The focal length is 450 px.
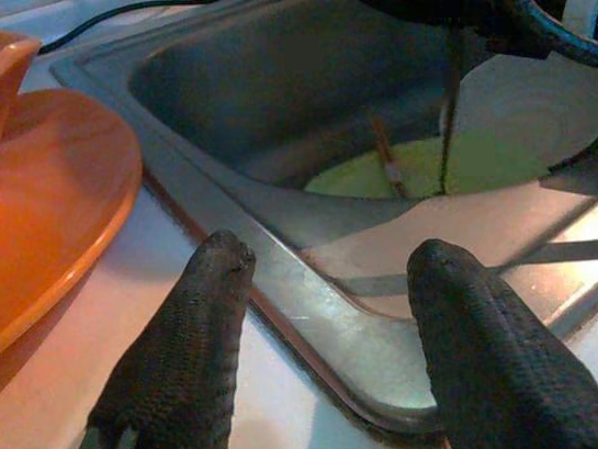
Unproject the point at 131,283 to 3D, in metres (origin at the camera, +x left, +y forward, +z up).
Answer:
(0.058, 0.151, -0.021)

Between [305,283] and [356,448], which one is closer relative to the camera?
[356,448]

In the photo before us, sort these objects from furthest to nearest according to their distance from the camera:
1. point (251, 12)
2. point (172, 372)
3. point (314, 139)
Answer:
point (314, 139) > point (251, 12) > point (172, 372)

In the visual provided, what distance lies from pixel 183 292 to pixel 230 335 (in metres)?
0.01

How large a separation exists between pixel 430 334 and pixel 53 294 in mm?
113

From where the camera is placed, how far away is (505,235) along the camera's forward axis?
14.2 cm

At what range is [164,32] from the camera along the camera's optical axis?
384mm

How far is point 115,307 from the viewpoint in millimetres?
145

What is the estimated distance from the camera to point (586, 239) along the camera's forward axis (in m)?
0.14

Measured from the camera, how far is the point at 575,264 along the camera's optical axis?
12.8 centimetres

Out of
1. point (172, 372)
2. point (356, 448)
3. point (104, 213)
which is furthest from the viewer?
point (104, 213)

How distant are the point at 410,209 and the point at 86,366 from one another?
11.8cm

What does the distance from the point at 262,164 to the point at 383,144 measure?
0.426ft

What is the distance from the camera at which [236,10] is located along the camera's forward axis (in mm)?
409

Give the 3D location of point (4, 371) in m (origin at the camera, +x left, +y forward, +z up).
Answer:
(0.090, 0.131, -0.045)

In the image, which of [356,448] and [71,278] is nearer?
[356,448]

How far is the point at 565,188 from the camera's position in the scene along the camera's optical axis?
0.511ft

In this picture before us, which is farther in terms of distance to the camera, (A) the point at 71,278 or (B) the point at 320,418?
(A) the point at 71,278

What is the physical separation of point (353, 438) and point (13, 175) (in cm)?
18.0

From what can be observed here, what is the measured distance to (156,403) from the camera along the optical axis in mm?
57

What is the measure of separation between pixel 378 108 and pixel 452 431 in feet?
1.63

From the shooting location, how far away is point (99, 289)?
0.15 m

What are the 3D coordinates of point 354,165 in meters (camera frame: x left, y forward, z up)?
(-0.057, 0.451, 0.059)
